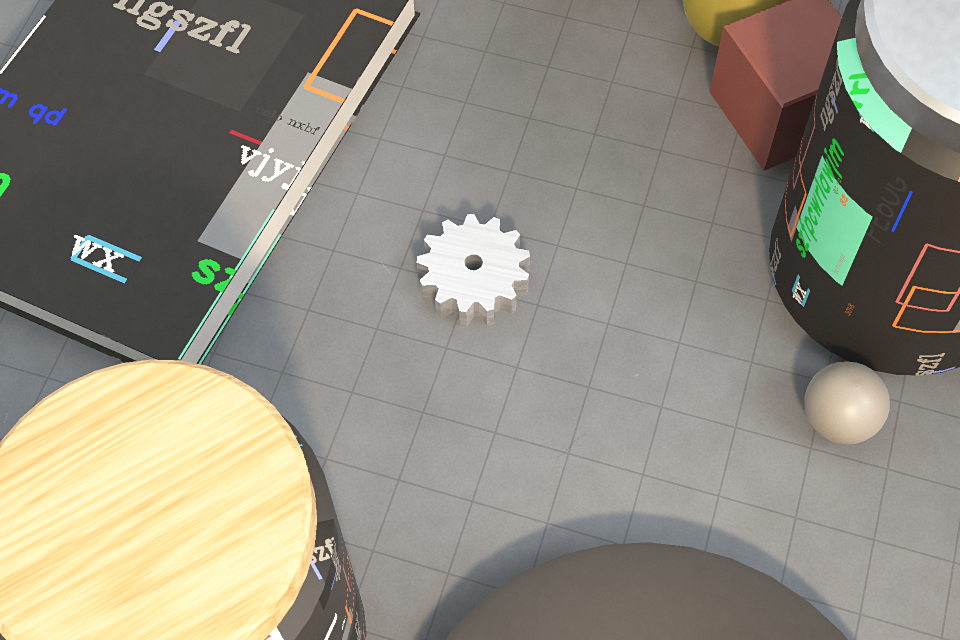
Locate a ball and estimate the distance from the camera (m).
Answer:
(847, 402), 0.449 m

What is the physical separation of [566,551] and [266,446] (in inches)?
5.74

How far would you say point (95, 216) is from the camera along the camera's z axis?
1.624ft

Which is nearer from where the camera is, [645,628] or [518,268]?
[645,628]

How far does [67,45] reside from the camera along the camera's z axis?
0.531 m

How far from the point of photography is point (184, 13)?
53.8cm

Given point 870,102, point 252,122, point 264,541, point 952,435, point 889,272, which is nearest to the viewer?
point 264,541

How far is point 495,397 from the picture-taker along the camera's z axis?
0.480 m

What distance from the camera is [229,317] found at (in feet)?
1.623

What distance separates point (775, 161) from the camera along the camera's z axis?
1.703ft

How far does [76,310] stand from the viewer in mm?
477

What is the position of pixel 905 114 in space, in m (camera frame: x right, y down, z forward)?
(0.114, -0.055, 0.376)

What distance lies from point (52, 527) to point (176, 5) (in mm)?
270

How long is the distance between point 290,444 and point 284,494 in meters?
0.013

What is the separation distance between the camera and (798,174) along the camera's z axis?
1.475 feet

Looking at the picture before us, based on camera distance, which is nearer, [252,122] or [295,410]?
[295,410]

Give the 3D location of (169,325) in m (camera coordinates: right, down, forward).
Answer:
(-0.105, 0.002, 0.474)

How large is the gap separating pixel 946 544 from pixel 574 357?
137 millimetres
